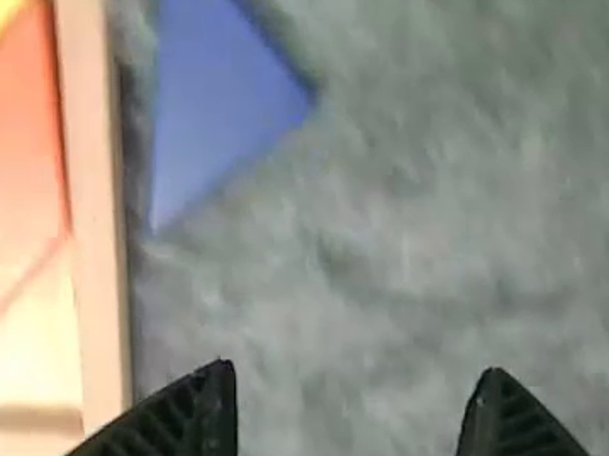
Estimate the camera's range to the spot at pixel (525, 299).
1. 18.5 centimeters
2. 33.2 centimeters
1.
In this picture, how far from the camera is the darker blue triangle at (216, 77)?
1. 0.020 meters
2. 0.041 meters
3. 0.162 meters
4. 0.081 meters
3.
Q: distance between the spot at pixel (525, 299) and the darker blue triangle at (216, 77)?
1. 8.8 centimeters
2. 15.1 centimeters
1.
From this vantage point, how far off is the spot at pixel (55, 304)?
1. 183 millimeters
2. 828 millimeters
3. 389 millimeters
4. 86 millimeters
1.
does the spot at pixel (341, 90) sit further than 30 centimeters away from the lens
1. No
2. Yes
1.
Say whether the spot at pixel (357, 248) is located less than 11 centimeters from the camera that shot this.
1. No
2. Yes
1.
